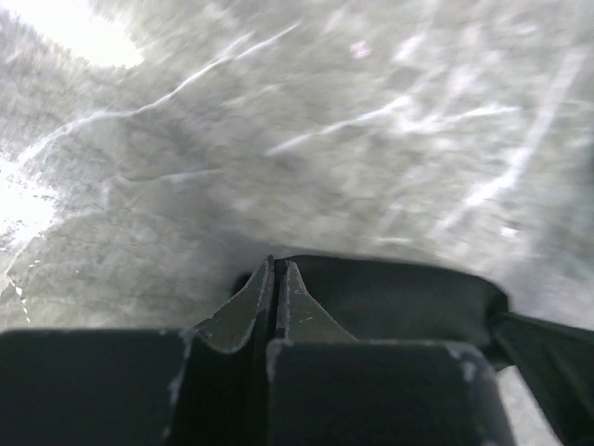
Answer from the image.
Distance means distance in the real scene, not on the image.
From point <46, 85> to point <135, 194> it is 4.8 cm.
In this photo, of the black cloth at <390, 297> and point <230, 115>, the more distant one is the black cloth at <390, 297>.
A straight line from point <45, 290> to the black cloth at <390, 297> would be 17.6 cm long.
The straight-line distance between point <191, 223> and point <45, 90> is 7.2 cm.
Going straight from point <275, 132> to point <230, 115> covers 2.2 cm.
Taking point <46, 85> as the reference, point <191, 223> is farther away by 3.7 cm.
